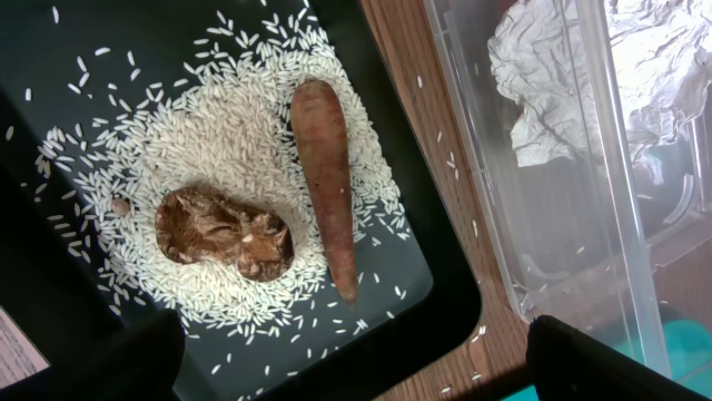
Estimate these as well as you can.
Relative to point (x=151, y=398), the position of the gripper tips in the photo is higher.
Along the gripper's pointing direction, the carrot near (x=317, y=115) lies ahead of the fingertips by 4.0 in.
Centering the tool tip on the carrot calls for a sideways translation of 0.7 in to the left.
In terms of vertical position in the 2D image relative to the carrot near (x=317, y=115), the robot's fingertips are further down.
